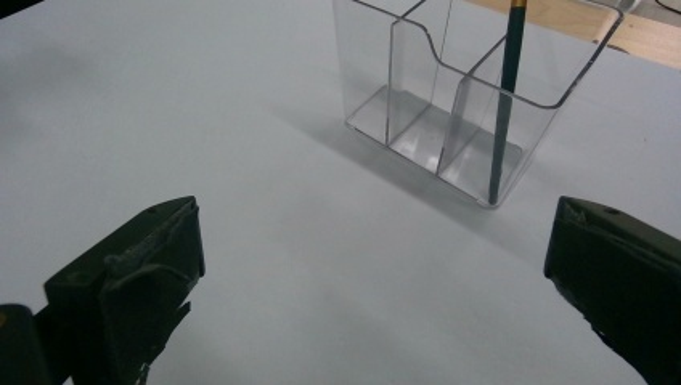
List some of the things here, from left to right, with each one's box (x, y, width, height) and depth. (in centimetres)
clear plastic organizer: [332, 0, 290, 207]; 18.1 cm
dark green paintbrush: [488, 0, 39, 205]; 17.8 cm

